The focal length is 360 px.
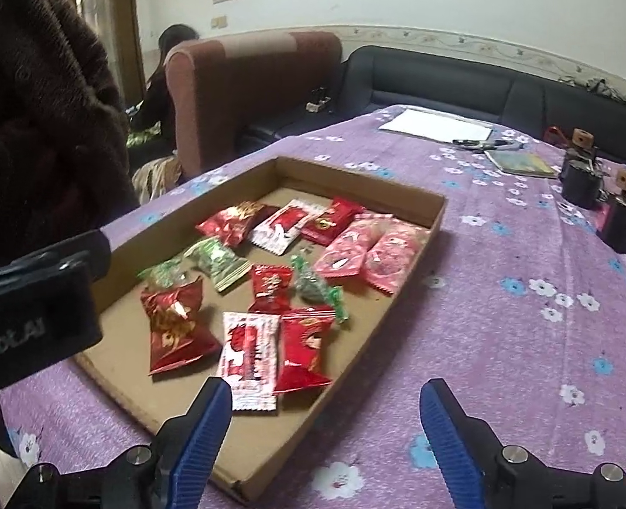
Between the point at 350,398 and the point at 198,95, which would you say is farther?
the point at 198,95

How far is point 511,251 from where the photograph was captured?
30.9 cm

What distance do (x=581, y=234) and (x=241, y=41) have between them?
4.638 feet

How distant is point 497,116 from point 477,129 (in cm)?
86.1

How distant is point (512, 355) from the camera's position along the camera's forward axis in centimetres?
21.1

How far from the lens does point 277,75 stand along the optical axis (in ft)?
4.83

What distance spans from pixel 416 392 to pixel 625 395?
165 millimetres

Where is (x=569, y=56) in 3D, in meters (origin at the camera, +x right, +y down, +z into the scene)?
(1.130, -0.932, 1.135)

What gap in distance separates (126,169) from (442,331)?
1.574 feet

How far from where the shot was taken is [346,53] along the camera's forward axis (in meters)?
1.78

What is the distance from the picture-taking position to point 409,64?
1457 mm

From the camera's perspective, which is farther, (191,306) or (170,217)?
(170,217)

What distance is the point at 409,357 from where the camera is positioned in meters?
0.22

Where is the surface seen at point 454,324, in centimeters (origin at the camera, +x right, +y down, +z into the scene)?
(10.0, 4.8, 23.7)

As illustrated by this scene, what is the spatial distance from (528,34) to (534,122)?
496 millimetres

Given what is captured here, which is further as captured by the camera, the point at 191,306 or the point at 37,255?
the point at 191,306

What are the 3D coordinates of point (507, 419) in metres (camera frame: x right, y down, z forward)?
(0.114, 0.094, 0.172)

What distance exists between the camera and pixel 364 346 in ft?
0.61

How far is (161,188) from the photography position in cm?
159.6

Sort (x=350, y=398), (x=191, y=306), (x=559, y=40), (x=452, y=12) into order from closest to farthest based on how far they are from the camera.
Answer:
(x=350, y=398), (x=191, y=306), (x=559, y=40), (x=452, y=12)

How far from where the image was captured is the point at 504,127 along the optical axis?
2.118 ft

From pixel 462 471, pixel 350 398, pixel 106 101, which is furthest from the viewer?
pixel 106 101

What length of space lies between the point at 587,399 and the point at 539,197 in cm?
31.3
